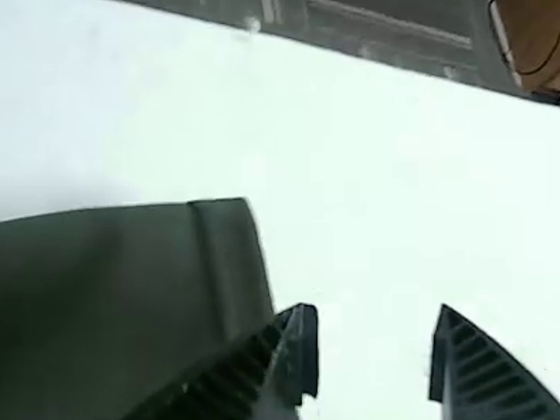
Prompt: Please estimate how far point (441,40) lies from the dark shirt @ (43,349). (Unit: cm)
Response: 156.9

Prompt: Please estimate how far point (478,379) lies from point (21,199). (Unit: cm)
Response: 19.9

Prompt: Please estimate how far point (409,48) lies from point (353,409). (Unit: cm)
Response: 138.4

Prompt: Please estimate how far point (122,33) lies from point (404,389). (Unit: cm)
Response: 20.5

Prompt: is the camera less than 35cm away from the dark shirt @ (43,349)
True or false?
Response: true

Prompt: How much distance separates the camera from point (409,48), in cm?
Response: 153.4

